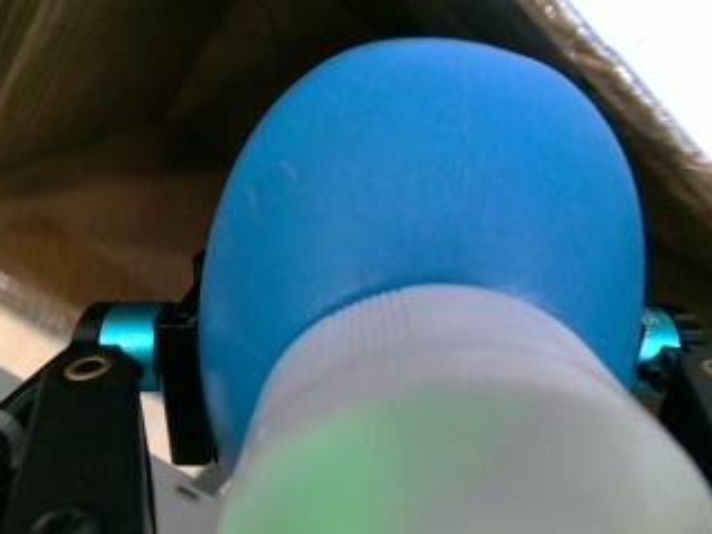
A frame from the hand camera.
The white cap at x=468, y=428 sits six centimetres from the camera.
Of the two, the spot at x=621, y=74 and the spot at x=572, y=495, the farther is the spot at x=621, y=74.
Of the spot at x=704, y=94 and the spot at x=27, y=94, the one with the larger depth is the spot at x=704, y=94.
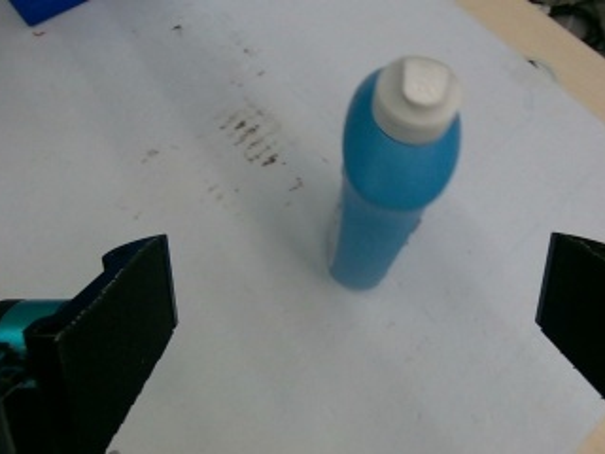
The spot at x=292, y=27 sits forty-one centimetres from the camera.
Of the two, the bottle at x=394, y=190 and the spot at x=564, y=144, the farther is the spot at x=564, y=144.
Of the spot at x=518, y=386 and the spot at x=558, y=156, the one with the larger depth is the spot at x=558, y=156.
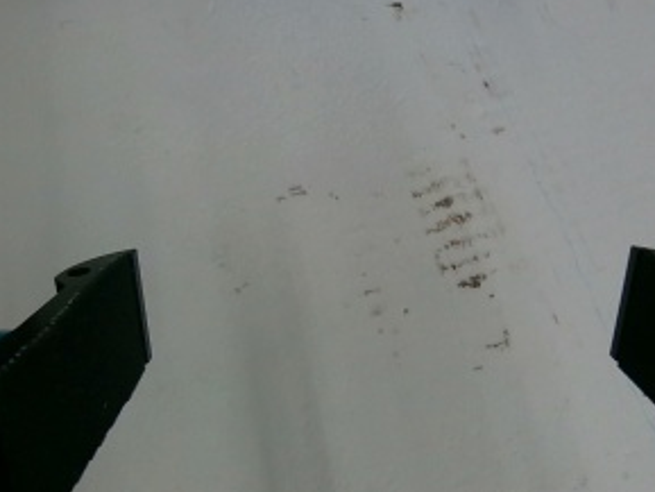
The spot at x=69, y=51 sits twenty-seven centimetres from the camera.
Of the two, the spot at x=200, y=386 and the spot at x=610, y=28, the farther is the spot at x=610, y=28.
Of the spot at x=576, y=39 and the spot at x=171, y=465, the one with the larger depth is the spot at x=576, y=39.
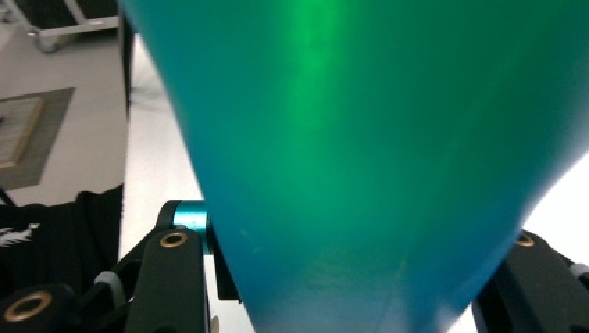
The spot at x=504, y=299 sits six centimetres from the camera.
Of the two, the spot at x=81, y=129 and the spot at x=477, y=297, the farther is the spot at x=81, y=129.
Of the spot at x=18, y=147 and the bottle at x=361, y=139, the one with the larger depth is the spot at x=18, y=147.
